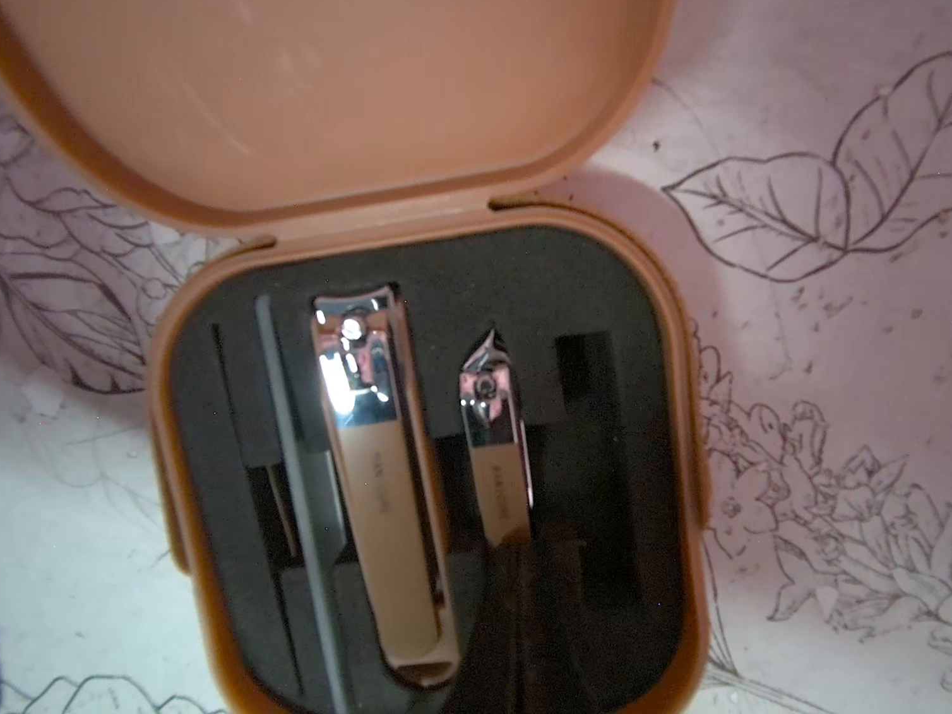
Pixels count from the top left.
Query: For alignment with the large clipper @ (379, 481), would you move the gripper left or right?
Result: Left for the large clipper @ (379, 481).
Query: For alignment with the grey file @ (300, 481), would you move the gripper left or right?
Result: Left for the grey file @ (300, 481).
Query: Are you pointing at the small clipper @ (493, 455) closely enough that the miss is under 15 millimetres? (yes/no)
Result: No
